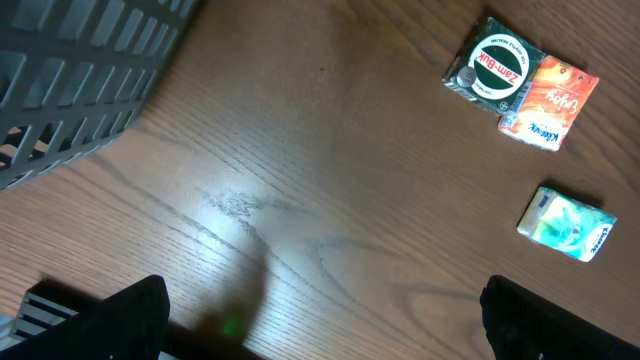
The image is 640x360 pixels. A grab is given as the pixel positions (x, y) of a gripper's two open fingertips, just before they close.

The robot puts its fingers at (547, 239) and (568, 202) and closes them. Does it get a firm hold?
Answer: No

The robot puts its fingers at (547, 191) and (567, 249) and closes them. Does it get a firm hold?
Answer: No

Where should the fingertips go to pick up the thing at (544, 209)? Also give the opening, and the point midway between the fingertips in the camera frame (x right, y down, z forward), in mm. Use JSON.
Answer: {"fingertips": [[539, 250], [576, 190]], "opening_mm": 74, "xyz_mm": [249, 42, 340]}

